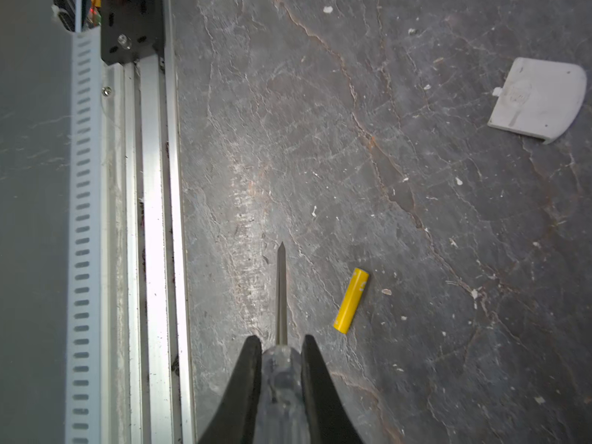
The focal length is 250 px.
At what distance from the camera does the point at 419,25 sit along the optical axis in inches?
7.79

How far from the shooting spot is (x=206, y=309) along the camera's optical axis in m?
0.206

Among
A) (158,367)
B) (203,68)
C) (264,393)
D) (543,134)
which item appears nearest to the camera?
(264,393)

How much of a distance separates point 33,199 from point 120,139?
0.121 metres

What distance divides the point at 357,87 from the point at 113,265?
0.865 ft

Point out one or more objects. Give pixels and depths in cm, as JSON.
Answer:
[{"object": "screwdriver", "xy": [281, 292], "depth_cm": 19.4}, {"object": "loose battery", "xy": [351, 300], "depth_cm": 18.3}, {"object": "grey battery cover", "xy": [539, 100], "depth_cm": 17.2}]

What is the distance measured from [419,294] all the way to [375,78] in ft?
0.516

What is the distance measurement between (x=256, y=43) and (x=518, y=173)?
0.751 ft

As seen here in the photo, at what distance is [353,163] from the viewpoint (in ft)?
0.645

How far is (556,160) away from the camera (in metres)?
0.174

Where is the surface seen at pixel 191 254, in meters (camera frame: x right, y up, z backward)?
(-0.092, -0.026, -0.214)

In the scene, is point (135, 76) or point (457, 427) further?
point (135, 76)

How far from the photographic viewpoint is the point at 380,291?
0.185 m

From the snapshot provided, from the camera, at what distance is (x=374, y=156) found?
0.637 ft

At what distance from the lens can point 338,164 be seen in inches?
7.82

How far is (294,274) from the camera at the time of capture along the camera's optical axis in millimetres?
197

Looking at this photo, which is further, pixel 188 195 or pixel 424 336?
pixel 188 195

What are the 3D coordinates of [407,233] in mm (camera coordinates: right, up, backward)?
(80, -7, -185)
